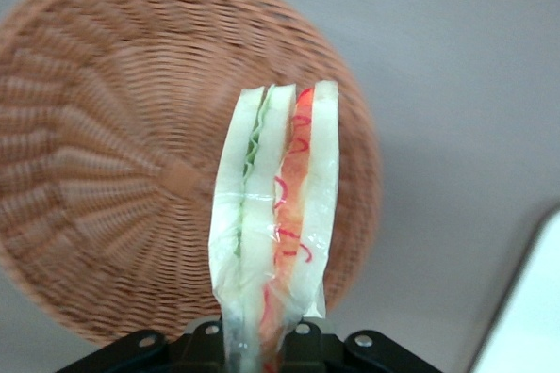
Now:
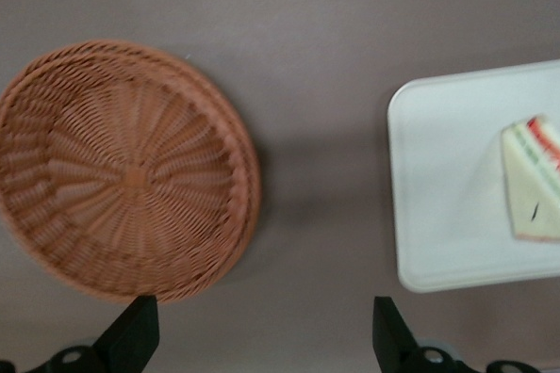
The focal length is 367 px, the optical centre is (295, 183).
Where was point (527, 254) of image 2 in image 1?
out of view
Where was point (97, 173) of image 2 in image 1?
[129, 152]
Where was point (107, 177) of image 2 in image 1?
[141, 163]
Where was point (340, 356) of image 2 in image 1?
out of view
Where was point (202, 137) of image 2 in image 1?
hidden
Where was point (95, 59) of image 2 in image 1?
out of view
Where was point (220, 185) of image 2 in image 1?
hidden
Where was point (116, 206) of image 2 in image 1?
[134, 204]
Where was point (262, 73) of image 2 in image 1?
[415, 115]
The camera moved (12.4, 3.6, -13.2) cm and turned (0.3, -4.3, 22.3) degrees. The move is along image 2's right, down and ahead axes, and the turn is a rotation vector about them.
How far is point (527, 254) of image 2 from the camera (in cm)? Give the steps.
Match in image 1: out of view, so can't triangulate
Estimated depth ≈ 47.0 cm
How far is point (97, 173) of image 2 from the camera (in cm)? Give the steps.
Match in image 1: (129, 152)
Lens distortion: small
With the camera's turn undone = (129, 152) rotated by (-0.3, 4.3, -22.3) degrees = (162, 213)
Disparity in x = 162 − 97 = 65 px
Pixels from centre = 162 − 295 = -133 px
Depth = (focal length × move right − pixels from centre × move ahead) / disparity = (367 × 12.4 − (-133) × (-13.2)) / 65 = (4550.8 − 1755.6) / 65 = 2795.2 / 65 = 43.0 cm
